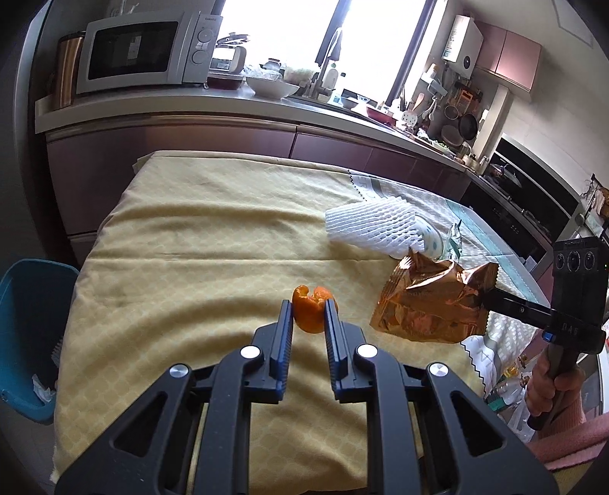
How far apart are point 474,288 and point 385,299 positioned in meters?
0.077

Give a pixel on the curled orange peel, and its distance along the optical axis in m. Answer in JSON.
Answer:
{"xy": [313, 309], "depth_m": 0.117}

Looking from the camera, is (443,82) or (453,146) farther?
(453,146)

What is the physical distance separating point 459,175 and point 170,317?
5.732 feet

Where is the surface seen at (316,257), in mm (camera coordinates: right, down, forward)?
(12, 10, 251)

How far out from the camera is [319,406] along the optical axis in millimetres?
135

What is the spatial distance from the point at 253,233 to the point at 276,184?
129mm

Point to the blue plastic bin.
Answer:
[27,336]

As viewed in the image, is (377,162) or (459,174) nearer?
(377,162)

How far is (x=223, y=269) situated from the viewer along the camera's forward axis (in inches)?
7.87

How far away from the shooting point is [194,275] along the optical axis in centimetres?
18.5

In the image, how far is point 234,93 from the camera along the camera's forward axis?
1.820 feet

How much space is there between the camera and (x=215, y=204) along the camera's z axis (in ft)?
0.833

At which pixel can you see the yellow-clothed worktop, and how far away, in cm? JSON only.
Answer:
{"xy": [189, 236], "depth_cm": 21.7}

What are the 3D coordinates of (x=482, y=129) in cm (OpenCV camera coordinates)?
(158.3, -105.6, 145.9)

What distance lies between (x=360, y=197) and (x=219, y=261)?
294mm

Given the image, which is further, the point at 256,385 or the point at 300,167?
the point at 300,167

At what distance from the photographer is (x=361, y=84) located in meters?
1.303

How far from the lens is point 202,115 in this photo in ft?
1.520

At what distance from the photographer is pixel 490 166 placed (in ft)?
4.295
